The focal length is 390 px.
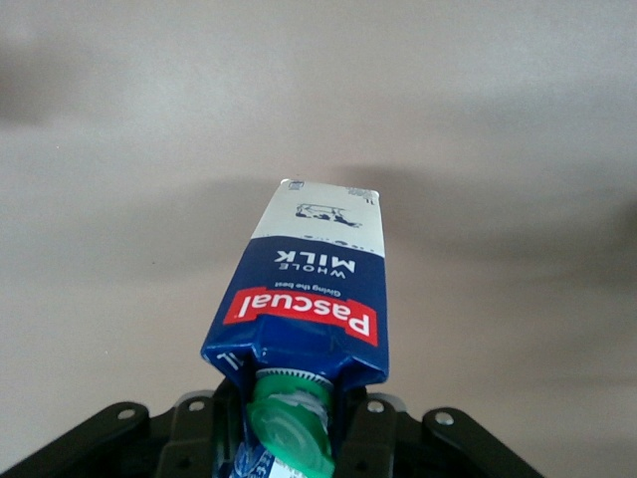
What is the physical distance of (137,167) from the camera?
0.421m

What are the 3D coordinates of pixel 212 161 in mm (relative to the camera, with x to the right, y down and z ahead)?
(-118, -88, 417)

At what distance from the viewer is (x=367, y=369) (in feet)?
0.421

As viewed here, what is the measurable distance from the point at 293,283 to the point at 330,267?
22mm

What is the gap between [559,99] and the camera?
1.262 feet

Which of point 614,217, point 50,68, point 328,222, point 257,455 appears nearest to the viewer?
point 257,455

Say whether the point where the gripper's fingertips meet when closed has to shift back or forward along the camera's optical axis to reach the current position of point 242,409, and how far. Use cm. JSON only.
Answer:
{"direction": "back", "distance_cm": 2.7}

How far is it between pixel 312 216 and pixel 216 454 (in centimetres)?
13.8

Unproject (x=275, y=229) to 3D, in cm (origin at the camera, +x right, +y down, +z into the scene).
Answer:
(-2.4, -0.7, 19.7)

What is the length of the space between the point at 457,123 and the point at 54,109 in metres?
0.422

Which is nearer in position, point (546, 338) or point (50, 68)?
point (50, 68)

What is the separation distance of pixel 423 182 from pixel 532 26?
17.6 centimetres

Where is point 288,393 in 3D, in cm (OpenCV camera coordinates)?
(-1.1, 5.0, 12.7)

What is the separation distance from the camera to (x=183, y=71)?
38.7 centimetres

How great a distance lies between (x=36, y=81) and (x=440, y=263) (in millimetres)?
475

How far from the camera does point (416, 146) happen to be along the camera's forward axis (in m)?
0.405

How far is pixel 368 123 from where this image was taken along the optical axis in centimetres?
39.8

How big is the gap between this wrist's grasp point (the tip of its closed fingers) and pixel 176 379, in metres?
0.418

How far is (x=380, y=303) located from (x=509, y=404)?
0.466 meters

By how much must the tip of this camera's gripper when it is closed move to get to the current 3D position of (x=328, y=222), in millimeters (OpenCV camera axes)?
(14, -73, 46)

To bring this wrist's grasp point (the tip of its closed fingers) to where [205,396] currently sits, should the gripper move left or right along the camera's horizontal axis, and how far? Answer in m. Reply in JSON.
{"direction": "left", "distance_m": 0.026}

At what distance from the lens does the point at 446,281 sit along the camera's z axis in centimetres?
45.5

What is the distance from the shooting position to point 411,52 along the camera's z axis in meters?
0.375

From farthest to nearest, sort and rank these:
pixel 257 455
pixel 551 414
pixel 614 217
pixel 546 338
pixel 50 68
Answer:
pixel 551 414, pixel 546 338, pixel 614 217, pixel 50 68, pixel 257 455

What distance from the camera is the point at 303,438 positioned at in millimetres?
122

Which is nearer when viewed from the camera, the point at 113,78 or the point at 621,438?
the point at 113,78

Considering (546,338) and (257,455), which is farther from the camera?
(546,338)
